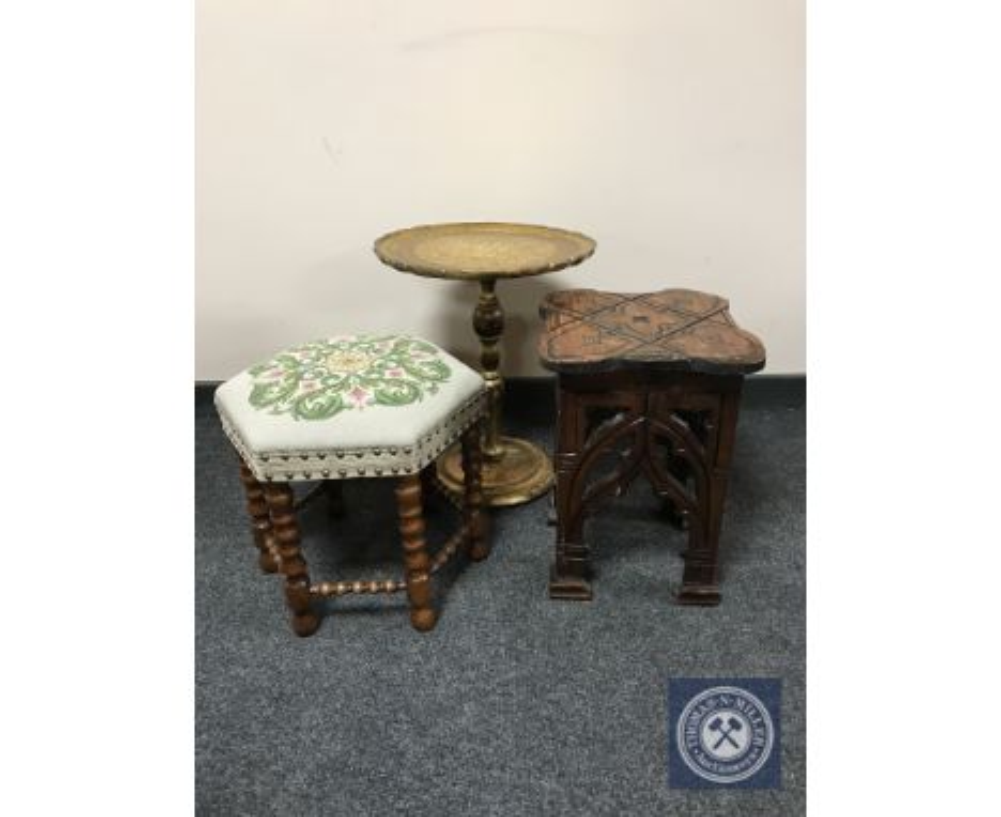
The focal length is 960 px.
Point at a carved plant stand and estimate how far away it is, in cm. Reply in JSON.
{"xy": [644, 418], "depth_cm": 147.9}
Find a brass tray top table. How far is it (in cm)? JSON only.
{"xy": [488, 321], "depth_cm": 180.2}
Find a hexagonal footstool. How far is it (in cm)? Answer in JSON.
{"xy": [353, 441], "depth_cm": 140.0}
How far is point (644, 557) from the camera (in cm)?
171.5
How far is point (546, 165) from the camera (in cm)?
191.3
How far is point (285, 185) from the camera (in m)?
1.929
